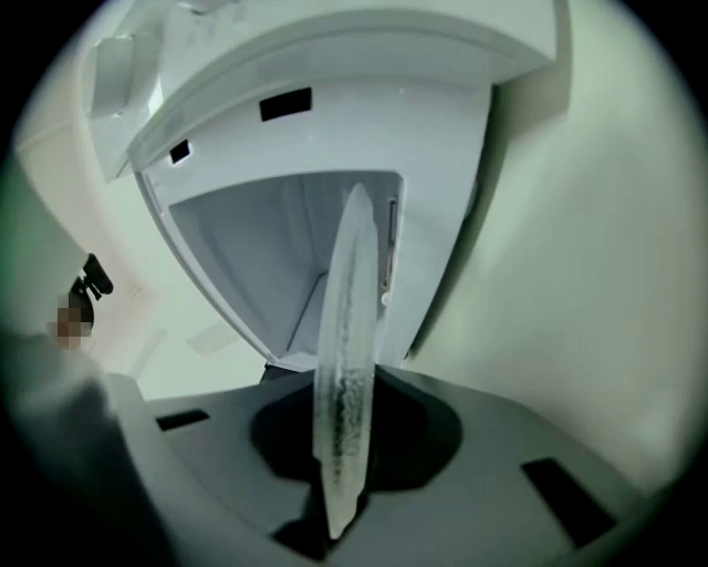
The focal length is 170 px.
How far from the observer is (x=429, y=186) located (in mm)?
62

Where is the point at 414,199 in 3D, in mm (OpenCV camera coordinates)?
(25, -36, 67)

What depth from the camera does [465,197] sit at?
2.40 inches

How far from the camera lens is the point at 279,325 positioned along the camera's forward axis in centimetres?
27.1

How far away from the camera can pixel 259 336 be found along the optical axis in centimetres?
22.1

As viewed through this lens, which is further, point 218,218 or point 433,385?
point 218,218

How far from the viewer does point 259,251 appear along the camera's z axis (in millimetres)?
210

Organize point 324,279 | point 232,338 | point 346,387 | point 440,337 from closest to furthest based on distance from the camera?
1. point 346,387
2. point 440,337
3. point 324,279
4. point 232,338

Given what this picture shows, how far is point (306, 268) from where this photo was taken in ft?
1.19

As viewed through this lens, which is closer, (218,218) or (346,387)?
(346,387)

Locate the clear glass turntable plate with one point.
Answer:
[345,322]

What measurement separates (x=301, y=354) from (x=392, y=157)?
308mm

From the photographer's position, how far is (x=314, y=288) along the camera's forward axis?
1.310 ft

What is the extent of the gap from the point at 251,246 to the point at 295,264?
0.12m

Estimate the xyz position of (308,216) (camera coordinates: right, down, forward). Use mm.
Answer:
(-104, -136, 329)

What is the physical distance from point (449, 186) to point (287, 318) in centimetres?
31.0

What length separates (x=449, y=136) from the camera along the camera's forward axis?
0.05 metres

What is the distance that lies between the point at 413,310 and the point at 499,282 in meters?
0.07
